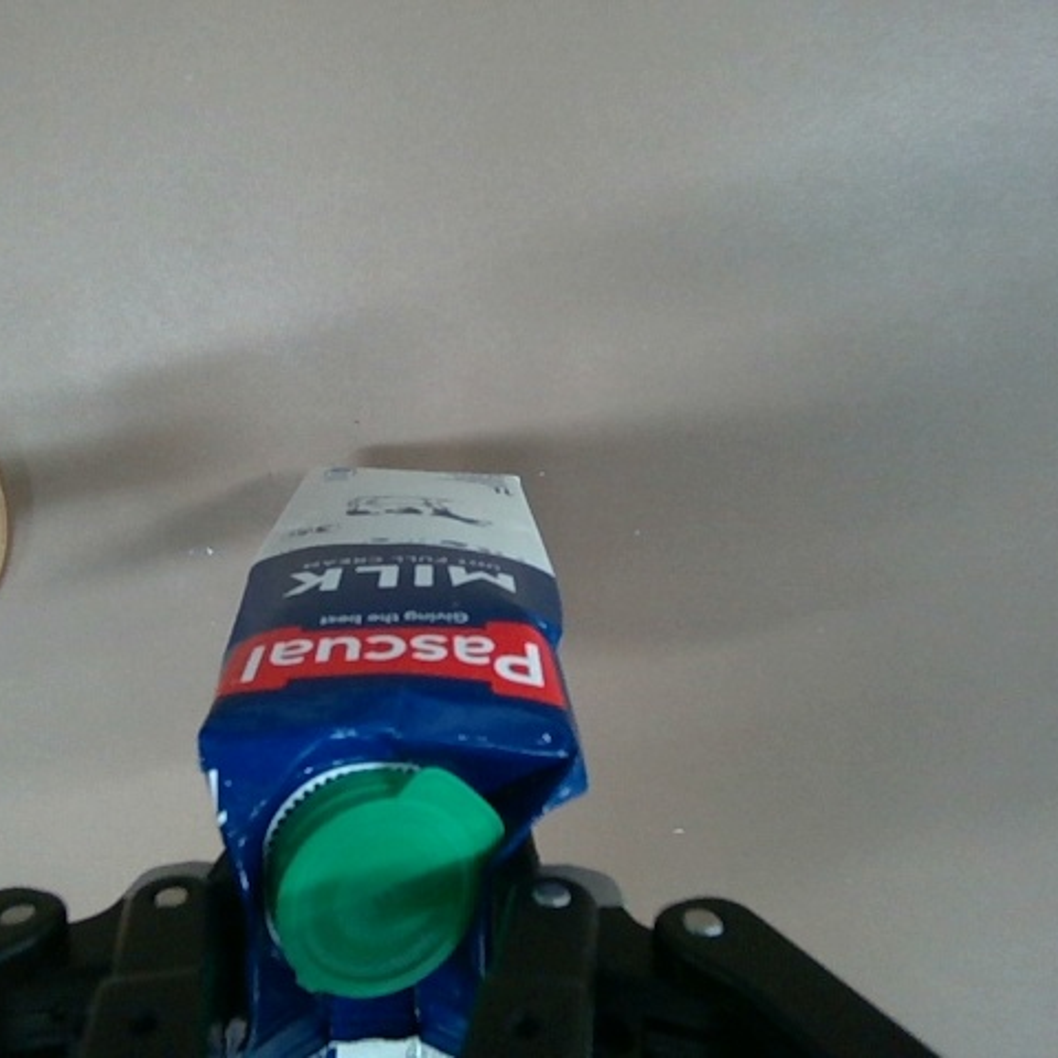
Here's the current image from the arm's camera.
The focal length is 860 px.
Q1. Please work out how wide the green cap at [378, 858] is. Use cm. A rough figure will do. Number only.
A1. 3

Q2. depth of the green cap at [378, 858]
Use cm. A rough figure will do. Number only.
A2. 12

